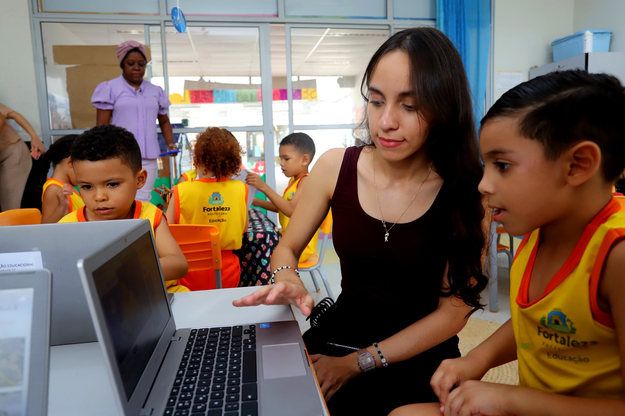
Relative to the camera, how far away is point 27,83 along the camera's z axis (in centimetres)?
396

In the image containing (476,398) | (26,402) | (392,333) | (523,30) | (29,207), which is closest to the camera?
(26,402)

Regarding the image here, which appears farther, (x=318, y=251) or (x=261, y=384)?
(x=318, y=251)

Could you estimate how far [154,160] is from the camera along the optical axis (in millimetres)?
3471

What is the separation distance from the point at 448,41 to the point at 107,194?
3.72ft

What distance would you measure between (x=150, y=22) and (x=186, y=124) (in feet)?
3.43

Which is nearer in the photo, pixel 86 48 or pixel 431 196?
pixel 431 196

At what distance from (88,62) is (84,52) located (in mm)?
104

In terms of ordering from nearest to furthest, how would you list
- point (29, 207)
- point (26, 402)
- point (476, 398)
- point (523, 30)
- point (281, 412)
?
1. point (26, 402)
2. point (281, 412)
3. point (476, 398)
4. point (29, 207)
5. point (523, 30)

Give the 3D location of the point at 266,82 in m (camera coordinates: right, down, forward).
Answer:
(-0.50, -1.36, 4.45)

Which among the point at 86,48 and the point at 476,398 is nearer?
the point at 476,398

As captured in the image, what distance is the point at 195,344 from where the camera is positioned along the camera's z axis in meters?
0.76

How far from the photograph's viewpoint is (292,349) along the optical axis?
0.73m

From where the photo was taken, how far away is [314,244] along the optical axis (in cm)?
277

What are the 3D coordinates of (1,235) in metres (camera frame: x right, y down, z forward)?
(-0.56, 0.05, 0.74)

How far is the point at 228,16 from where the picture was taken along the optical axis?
169 inches

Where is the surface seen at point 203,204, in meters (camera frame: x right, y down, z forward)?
(-0.62, -0.02, 2.33)

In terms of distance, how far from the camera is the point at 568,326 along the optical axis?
2.11 feet

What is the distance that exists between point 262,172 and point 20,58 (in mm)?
2561

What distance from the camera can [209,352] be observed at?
0.73 m

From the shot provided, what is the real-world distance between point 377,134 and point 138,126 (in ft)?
9.25

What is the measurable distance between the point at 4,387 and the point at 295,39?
180 inches

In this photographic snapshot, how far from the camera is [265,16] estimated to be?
436 centimetres
